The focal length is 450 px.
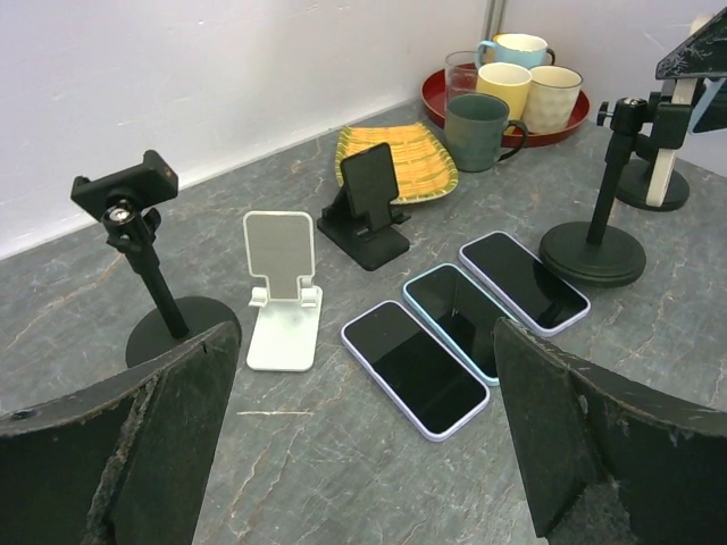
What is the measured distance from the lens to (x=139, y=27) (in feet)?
1.751

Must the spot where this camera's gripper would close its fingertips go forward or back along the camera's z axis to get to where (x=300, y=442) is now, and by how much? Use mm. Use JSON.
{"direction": "forward", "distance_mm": 239}

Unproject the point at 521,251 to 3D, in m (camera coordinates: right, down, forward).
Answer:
(0.184, -0.028, 0.538)

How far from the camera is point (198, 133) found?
65.1 centimetres

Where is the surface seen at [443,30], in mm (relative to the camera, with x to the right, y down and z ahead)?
(140, -464, 841)

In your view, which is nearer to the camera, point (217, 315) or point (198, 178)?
point (217, 315)

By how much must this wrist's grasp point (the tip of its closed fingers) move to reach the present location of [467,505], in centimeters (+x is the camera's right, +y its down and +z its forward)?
(7.9, 16.6, 20.3)

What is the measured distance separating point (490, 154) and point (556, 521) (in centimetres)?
61.7

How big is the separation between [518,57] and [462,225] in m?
0.339

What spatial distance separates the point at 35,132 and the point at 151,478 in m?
0.598

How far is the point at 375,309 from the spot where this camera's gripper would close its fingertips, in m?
0.327

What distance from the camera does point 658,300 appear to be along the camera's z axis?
1.639ft

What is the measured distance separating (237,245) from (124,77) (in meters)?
0.253

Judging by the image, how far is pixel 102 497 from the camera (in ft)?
0.243

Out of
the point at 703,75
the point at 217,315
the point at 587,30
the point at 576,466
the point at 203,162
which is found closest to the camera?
the point at 576,466

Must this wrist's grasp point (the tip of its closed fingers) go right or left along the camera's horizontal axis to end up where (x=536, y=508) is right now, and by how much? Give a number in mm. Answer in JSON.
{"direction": "right", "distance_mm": 44}

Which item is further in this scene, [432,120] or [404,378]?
[432,120]

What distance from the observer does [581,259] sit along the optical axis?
0.500 m

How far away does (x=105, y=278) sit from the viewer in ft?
1.717

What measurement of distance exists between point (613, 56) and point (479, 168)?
34.6 cm

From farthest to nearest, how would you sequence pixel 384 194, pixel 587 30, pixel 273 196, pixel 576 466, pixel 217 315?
pixel 587 30, pixel 273 196, pixel 384 194, pixel 217 315, pixel 576 466

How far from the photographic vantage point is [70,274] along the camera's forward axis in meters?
0.529

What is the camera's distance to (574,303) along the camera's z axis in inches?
18.97

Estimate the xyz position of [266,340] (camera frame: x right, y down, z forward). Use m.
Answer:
(-0.105, 0.067, 0.453)

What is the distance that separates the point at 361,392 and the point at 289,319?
11.2 cm

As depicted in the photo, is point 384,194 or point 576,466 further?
point 384,194

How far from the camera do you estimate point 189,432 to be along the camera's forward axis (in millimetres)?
109
